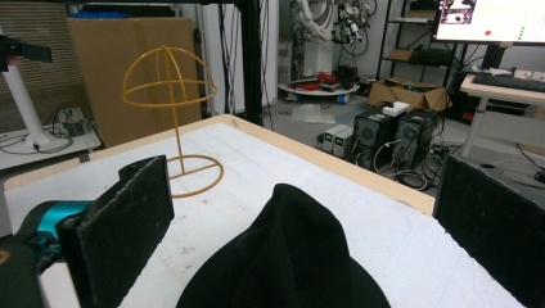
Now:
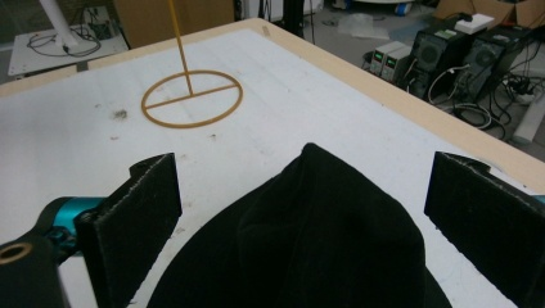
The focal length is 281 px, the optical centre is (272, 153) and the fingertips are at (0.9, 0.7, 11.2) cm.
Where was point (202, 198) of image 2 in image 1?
[202, 244]
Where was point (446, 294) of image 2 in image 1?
[375, 280]
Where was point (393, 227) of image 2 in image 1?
[323, 217]
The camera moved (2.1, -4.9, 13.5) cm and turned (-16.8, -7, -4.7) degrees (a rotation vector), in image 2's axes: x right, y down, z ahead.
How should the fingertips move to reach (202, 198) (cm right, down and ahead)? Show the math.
In image 1: (202, 244)
Lens distortion: small
Corrected for the turn = (202, 244) rotated by (16.8, 7, 4.7) degrees = (237, 153)
Shift in y = 153 - 198 = -45 px
Pixels from centre = 153 - 153 = 0 px
Depth = (focal length × move down - pixels from centre × move ahead) / shift = (281 × (-4.9) - 0 × 13.5) / (-45) = (-1376.9 - 0) / (-45) = -1376.9 / (-45) = 30.6 cm
Right of the camera = (x - centre x) × depth / focal length = (202 - 272) × 30.6 / 281 = -7.6 cm
Down from the camera = (y - centre y) × depth / focal length = (198 - 153) × 30.6 / 281 = 4.9 cm
From the fingertips = (right, down, depth) - fingertips = (-7.6, 4.9, 30.6) - (0.9, 0.7, 11.2) = (-8.5, 4.2, 19.4) cm
Between the fingers? no
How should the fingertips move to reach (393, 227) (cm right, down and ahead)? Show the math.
In image 1: (323, 217)
Lens distortion: small
Corrected for the turn = (323, 217) rotated by (16.8, 7, 4.7) degrees = (356, 140)
Shift in y = 140 - 227 = -87 px
Pixels from centre = 140 - 153 = -13 px
Depth = (focal length × move down - pixels from centre × move ahead) / shift = (281 × (-4.9) - (-13) × 13.5) / (-87) = (-1376.9 - (-175.5)) / (-87) = -1201.4 / (-87) = 13.8 cm
Right of the camera = (x - centre x) × depth / focal length = (393 - 272) × 13.8 / 281 = 5.9 cm
Down from the camera = (y - centre y) × depth / focal length = (227 - 153) × 13.8 / 281 = 3.6 cm
From the fingertips = (right, down, depth) - fingertips = (5.9, 3.6, 13.8) - (0.9, 0.7, 11.2) = (5.0, 2.9, 2.6) cm
Between the fingers? no
